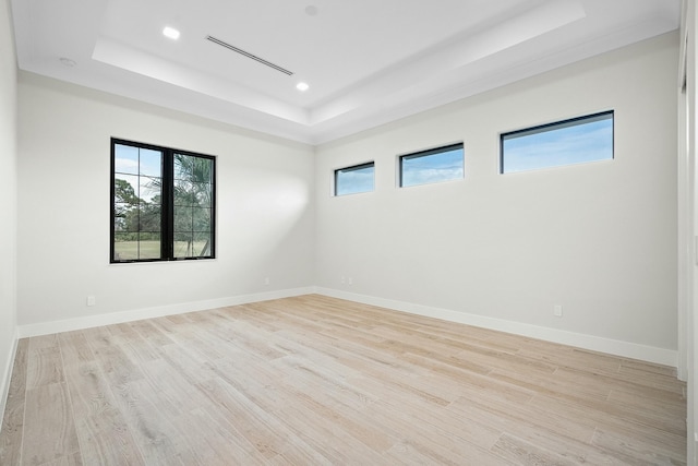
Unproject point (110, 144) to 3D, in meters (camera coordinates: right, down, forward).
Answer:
(-3.03, -1.12, 4.24)

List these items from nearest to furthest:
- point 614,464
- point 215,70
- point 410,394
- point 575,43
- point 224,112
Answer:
point 614,464 < point 410,394 < point 575,43 < point 215,70 < point 224,112

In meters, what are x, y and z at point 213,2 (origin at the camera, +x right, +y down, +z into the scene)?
(-1.26, -2.13, 3.08)

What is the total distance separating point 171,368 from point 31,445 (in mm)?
1048

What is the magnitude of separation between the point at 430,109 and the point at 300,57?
1917mm

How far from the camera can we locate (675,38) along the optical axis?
2.95m

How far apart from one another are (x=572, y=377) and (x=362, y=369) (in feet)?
5.48

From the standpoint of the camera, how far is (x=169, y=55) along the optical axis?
399 centimetres

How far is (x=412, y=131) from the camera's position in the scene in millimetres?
4945

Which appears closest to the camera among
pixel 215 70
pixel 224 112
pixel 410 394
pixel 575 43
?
pixel 410 394

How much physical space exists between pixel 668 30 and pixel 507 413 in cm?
358

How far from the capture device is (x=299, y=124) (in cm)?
564

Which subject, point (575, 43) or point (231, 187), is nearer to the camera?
point (575, 43)

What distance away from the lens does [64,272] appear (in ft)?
12.6

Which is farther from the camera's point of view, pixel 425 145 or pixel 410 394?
pixel 425 145

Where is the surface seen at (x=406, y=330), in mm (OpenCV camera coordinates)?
(686, 1163, 3994)

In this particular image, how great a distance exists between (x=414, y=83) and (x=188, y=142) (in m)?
3.30

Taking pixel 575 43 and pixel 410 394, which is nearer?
pixel 410 394

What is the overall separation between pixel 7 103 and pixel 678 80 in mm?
5317

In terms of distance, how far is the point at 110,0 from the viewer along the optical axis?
3.05 metres

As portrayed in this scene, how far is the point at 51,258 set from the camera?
3771 mm

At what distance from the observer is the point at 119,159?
4352 mm

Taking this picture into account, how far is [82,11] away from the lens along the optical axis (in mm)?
2883
